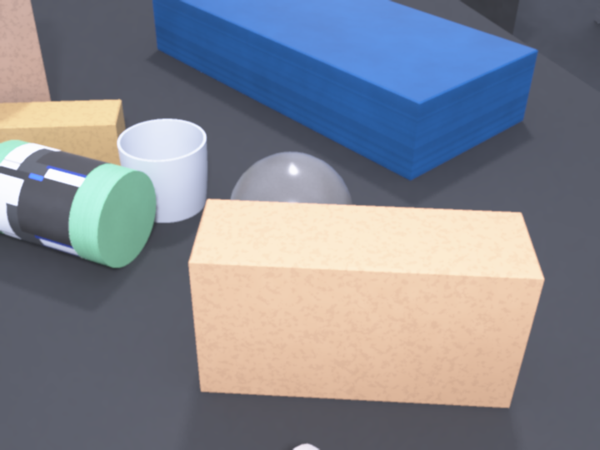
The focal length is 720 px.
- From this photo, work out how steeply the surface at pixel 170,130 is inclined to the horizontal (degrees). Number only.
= 89
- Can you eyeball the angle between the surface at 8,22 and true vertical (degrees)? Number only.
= 0
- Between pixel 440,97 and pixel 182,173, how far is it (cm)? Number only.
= 14.5
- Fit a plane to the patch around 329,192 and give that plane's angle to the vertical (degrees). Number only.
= 42
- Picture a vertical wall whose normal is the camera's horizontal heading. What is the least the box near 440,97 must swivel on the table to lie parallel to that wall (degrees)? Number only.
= 47
